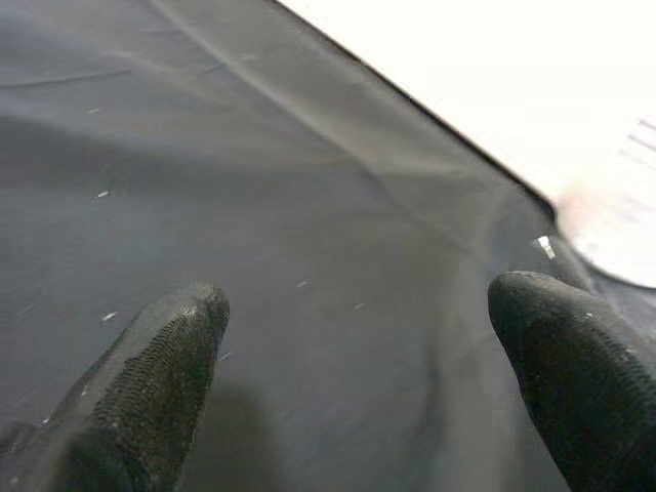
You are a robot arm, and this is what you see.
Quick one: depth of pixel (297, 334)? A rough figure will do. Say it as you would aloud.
Fifteen centimetres

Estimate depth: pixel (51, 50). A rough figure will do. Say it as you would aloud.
Twenty-eight centimetres

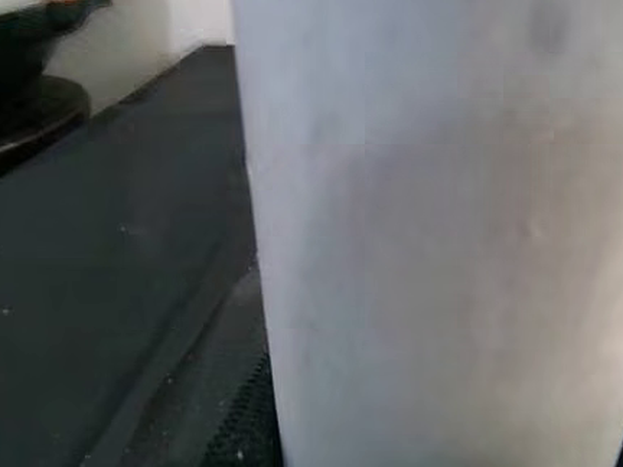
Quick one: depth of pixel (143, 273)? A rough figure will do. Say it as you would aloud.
Thirty centimetres

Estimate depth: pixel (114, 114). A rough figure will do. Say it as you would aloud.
Forty-eight centimetres

